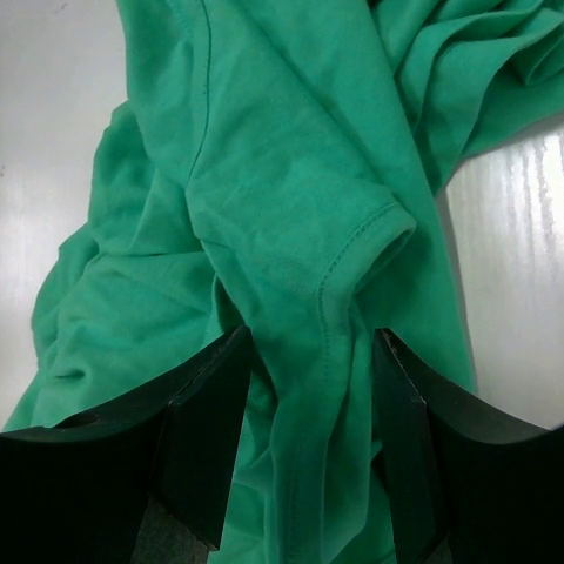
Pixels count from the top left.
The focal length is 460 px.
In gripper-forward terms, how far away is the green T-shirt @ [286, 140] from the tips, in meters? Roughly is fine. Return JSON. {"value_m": 0.05}
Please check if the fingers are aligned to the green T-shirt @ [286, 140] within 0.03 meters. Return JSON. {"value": false}
